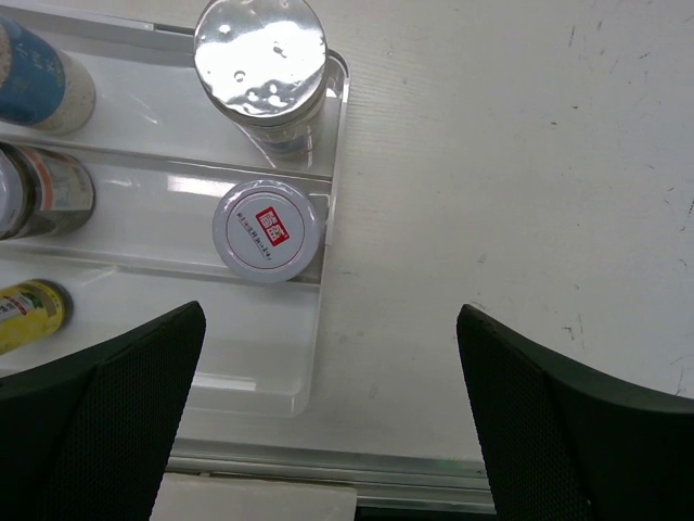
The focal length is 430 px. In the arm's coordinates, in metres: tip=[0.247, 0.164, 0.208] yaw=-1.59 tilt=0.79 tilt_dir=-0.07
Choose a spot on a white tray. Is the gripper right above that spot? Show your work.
White tray: pixel (159, 152)
Where the gripper would land: (327, 264)
Gap right in the picture ≈ -0.129 m
Gap up in the picture ≈ 0.085 m
Picture right, in the arm's axes = (cos(yaw), sin(yaw)) = (cos(-1.59), sin(-1.59)) = (-0.019, -1.000)
Picture up, in the arm's axes = (-sin(yaw), cos(yaw)) = (1.000, -0.019)
Move = gap right × picture right + gap up × picture up = -0.129 × (-0.019, -1.000) + 0.085 × (1.000, -0.019) = (0.087, 0.127) m
Goal = tip + move = (0.247, 0.164) + (0.087, 0.127) = (0.334, 0.291) m
Distance to move = √(0.087² + 0.127²) = 0.154 m
Lined up (within 0.02 m)? 0.154 ≥ 0.02, so no
